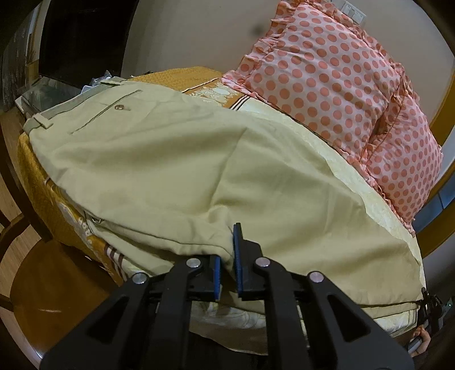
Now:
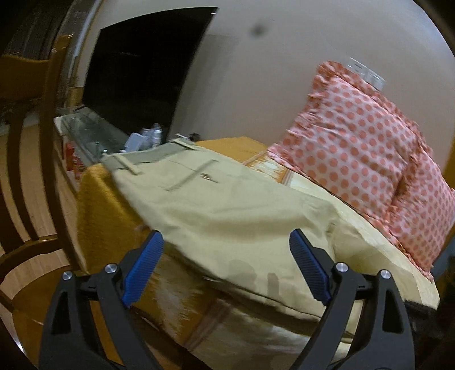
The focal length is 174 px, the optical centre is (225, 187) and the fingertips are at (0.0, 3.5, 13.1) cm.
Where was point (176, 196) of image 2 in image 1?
[75, 137]
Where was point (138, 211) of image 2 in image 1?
[41, 163]
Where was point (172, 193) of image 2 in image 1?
[74, 134]
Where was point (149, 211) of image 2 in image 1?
[45, 161]
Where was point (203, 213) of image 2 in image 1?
[95, 147]
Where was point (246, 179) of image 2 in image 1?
[172, 103]
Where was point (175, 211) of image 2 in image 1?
[67, 151]
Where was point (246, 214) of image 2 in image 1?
[154, 137]
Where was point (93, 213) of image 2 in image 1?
[32, 178]
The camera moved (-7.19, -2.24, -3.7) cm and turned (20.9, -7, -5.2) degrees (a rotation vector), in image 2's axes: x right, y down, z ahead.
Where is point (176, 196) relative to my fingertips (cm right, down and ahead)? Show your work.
Same point in image 1: (75, 137)
Lens distortion: too large to triangulate
Depth ≈ 17.9 cm
Right of the camera = (x - centre x) · depth / focal length = (176 - 225) · 17.9 / 174 = -5.0 cm
Down from the camera = (y - centre y) · depth / focal length = (196 - 187) · 17.9 / 174 = 0.9 cm
Offset = (right, down, depth) - fingertips = (-5.0, 0.9, 17.9) - (0.0, 3.5, 13.1) = (-5.0, -2.6, 4.8) cm
Is that point where the fingertips would close? no
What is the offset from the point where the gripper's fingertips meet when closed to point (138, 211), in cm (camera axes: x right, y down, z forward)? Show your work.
Same point in image 1: (41, 163)
Lens distortion: too large to triangulate
Depth ≈ 15.1 cm
Right of the camera ≈ -8.4 cm
Down from the camera ≈ 2.3 cm
Offset = (right, down, depth) - fingertips = (-8.4, 2.3, 15.1) - (0.0, 3.5, 13.1) = (-8.4, -1.2, 2.0) cm
Is that point where the fingertips would close? no
